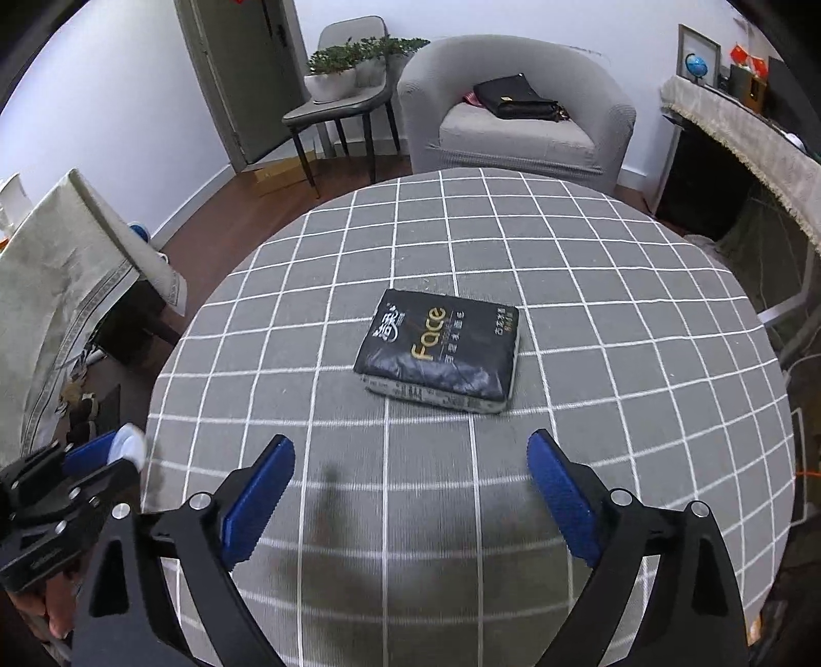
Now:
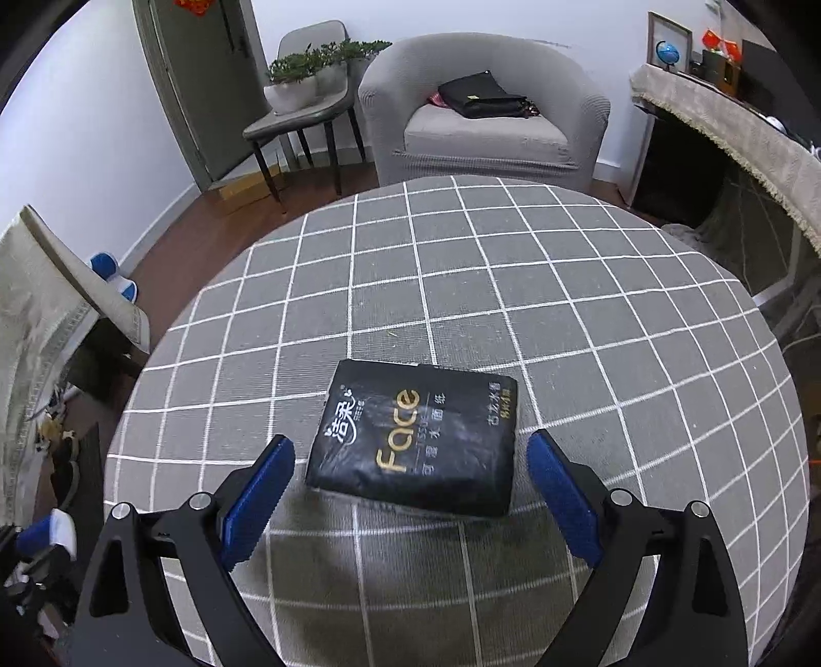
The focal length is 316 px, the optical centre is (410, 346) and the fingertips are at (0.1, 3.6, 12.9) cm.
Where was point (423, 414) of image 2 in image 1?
[447, 323]
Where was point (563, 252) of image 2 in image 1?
[567, 233]
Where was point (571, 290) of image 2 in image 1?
[571, 260]
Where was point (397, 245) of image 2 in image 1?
[432, 218]
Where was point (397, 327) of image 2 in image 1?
[430, 275]
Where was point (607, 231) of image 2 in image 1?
[609, 221]
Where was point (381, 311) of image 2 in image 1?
[417, 266]
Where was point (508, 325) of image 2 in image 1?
[517, 280]
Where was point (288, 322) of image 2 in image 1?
[340, 270]
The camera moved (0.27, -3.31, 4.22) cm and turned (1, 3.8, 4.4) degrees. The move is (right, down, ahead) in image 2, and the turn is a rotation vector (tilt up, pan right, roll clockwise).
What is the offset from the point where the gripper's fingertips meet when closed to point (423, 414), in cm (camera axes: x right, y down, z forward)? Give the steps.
Same point in image 1: (447, 323)
Lens distortion: small
Corrected for the turn = (447, 323) rotated by (-1, -3.8, -4.4) degrees = (424, 327)
Shift in y = 327 − 414 = -87 px
Pixels from centre = 327 − 346 = -19 px
Depth = (focal length × move down − pixels from centre × move ahead) ÷ shift = (316 × (-3.31) − (-19) × 4.22) ÷ (-87) = (-1045.96 − (-80.18)) ÷ (-87) = -965.78 ÷ (-87) = 11.1 cm
Right of the camera = (x − centre x) × depth ÷ focal length = (423 − 410) × 11.1 ÷ 316 = 0.5 cm
Down from the camera = (y − centre y) × depth ÷ focal length = (414 − 346) × 11.1 ÷ 316 = 2.4 cm
Offset = (right, down, depth) − fingertips = (0.5, 2.4, 11.1) − (0.1, 3.6, 12.9) = (0.4, -1.2, -1.8) cm
Would closing now pinch that exact spot? maybe
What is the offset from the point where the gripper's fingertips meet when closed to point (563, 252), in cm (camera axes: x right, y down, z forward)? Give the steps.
Same point in image 1: (567, 233)
Lens distortion: too large to triangulate
Estimated depth ≈ 18.2 cm
Right of the camera ≈ 10.0 cm
Down from the camera ≈ -6.1 cm
Offset = (right, down, depth) − fingertips = (10.0, -6.1, 18.2) − (0.1, 3.6, 12.9) = (9.9, -9.7, 5.3) cm
Would closing now pinch that exact spot? no
